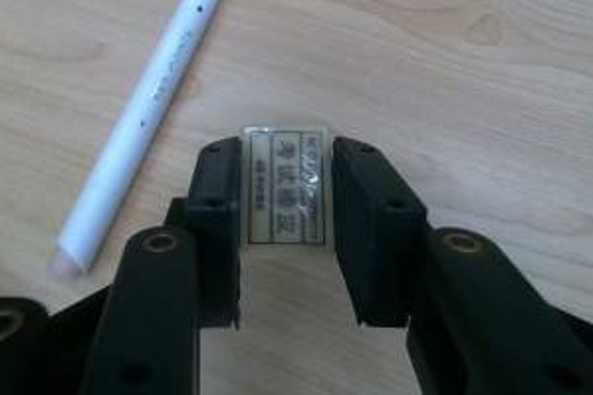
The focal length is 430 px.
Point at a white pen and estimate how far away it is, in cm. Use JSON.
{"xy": [96, 205], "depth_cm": 13.3}
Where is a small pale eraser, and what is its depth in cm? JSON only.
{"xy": [286, 151], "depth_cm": 11.0}
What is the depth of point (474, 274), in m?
0.063
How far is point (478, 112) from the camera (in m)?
0.146
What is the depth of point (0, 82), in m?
0.162
